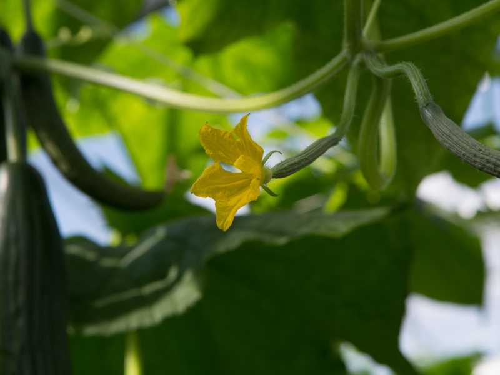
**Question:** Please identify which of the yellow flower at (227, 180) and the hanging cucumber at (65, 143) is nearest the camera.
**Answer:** the yellow flower

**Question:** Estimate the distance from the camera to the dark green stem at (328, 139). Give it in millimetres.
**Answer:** 284 millimetres

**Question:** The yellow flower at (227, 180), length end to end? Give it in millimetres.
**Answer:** 38 millimetres

